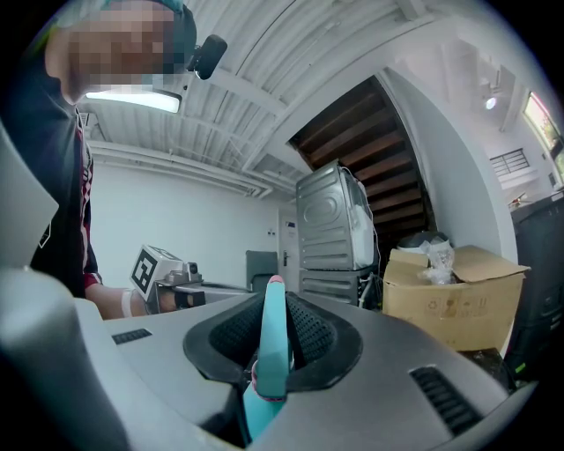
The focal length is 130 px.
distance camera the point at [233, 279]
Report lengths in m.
The camera is 2.001 metres from the point at [233, 279].
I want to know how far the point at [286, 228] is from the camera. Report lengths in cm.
Close to 297.5 centimetres.
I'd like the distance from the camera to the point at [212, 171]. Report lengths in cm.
Close to 180.8 centimetres.
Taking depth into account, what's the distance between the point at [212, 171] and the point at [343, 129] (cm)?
It comes to 188.2 centimetres.
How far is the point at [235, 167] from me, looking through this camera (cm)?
It's 219.1 centimetres away.
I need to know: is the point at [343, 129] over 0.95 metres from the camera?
Yep.
